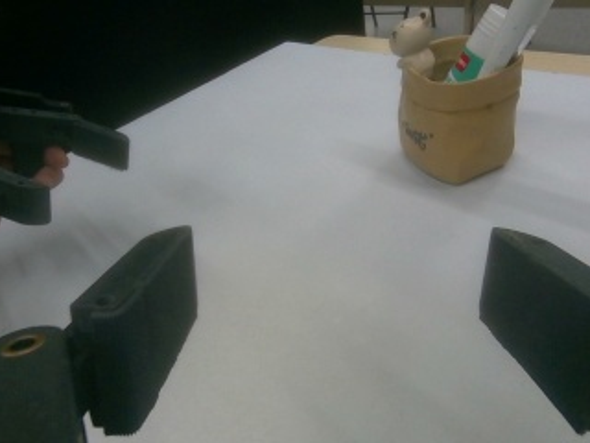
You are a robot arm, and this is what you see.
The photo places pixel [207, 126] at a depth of 17.9 inches.
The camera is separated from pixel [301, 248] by 10.7 inches.
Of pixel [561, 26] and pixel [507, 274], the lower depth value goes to pixel [507, 274].
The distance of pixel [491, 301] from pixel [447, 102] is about 7.2 inches.
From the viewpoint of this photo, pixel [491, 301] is 3.7 inches away.
